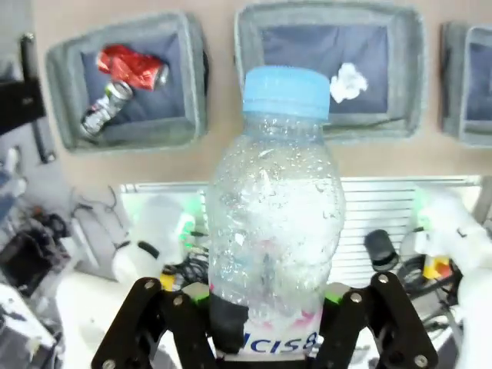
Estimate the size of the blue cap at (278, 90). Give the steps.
True size ~ 3.3 cm
Opposite edges: (243, 86), (329, 96)
Size in the image = sqrt((329 - 243)**2 + (96 - 86)**2) = 87 px
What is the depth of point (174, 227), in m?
0.70
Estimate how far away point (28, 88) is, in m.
1.22
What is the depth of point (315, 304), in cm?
9.6
